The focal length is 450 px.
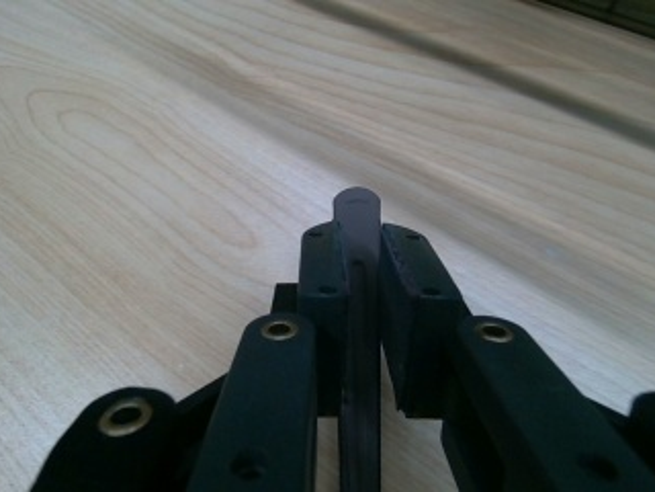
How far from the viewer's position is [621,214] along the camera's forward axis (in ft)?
0.441

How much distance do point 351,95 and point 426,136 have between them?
34mm

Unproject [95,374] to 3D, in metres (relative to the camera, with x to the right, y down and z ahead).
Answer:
(-0.062, 0.034, 0.117)

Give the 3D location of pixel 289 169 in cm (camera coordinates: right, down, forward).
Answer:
(-1.3, -2.6, 15.0)

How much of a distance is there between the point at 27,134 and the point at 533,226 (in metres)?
0.183

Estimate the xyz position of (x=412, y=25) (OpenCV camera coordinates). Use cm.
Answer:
(3.6, -9.4, 18.9)

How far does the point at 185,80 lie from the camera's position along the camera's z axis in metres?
0.178

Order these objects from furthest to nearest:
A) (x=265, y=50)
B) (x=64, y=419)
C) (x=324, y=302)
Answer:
(x=265, y=50), (x=64, y=419), (x=324, y=302)

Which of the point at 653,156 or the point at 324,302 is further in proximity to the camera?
the point at 653,156

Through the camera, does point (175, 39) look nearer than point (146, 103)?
No

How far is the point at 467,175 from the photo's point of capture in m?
0.145

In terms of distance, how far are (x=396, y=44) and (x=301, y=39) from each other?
0.040m

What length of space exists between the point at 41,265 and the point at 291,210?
0.079m

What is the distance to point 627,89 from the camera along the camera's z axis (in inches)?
6.39

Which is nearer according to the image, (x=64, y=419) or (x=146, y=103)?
(x=64, y=419)

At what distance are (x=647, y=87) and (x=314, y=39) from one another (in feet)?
0.422

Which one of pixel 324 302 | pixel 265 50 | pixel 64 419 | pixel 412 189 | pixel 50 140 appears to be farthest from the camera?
pixel 265 50

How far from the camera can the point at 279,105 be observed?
0.548ft

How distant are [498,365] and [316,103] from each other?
0.422ft

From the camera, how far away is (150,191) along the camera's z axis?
0.149m

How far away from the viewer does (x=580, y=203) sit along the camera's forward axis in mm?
137

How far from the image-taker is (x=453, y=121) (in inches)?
6.23

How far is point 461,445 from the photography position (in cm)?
7.0
